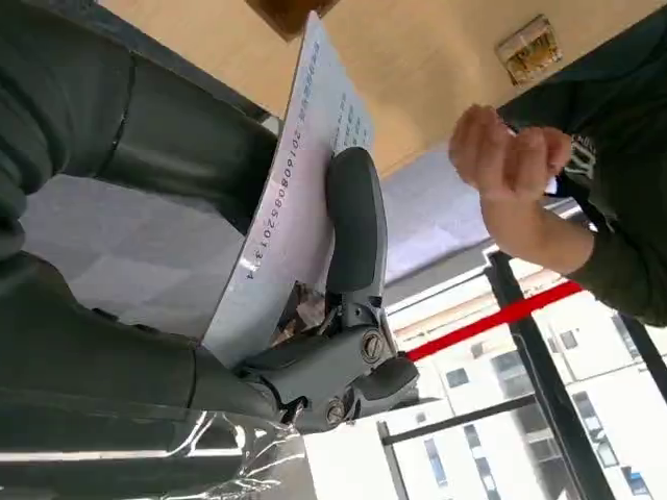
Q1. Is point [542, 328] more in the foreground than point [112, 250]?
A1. No.

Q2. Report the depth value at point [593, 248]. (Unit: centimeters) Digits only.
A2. 62

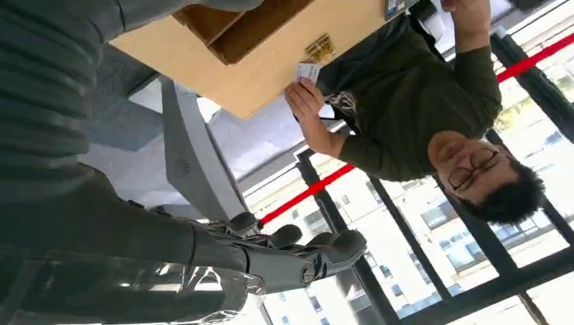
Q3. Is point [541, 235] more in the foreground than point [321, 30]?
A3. No.

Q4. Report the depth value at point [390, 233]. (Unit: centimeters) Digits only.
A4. 310

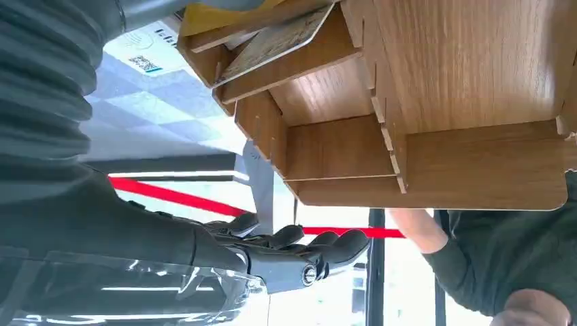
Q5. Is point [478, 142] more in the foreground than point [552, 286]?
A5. Yes.

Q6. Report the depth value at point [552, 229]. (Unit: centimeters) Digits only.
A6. 70

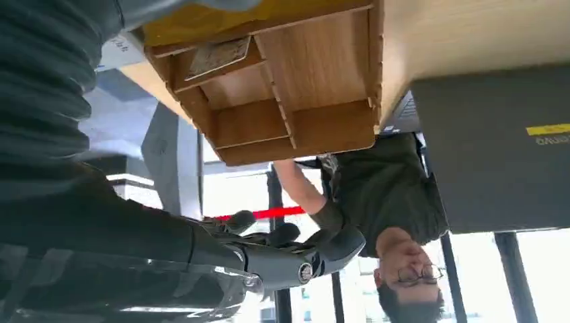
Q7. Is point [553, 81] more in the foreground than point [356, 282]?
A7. Yes.

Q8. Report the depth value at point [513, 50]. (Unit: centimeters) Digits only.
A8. 40

